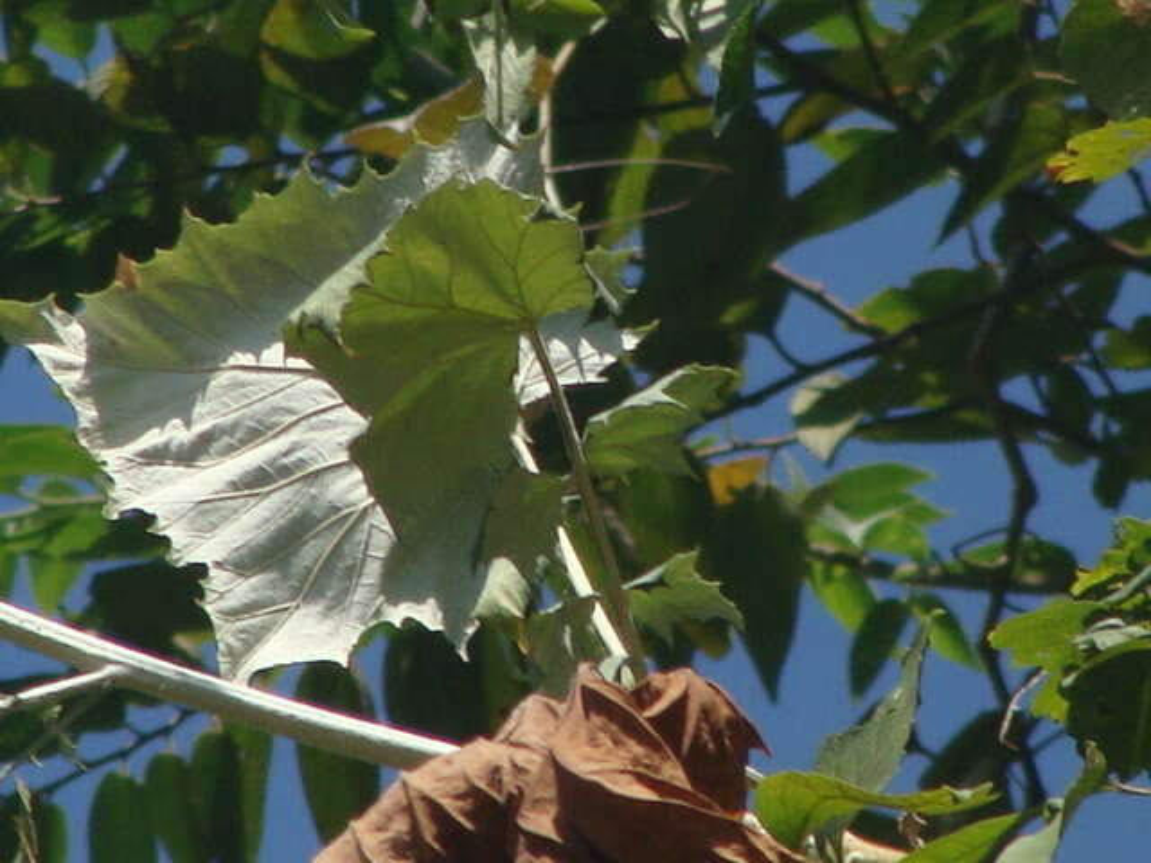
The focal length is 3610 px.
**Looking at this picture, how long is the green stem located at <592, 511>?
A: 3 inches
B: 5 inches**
A

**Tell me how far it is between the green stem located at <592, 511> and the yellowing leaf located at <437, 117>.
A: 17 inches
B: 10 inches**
B

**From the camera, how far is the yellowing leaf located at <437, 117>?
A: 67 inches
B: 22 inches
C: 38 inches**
C

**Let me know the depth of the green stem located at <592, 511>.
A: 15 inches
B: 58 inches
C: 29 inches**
C

